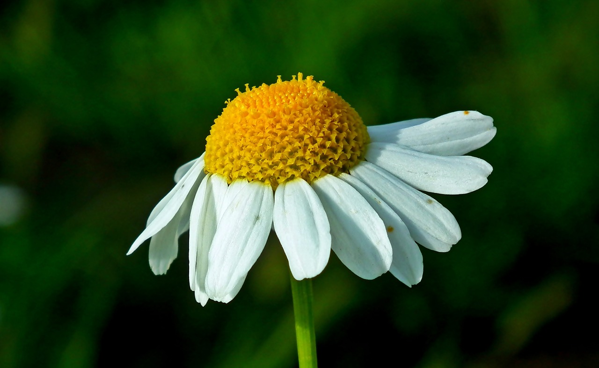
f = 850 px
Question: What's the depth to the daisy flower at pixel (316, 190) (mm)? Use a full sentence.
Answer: The image puts the daisy flower at pixel (316, 190) at a depth of 46 mm.

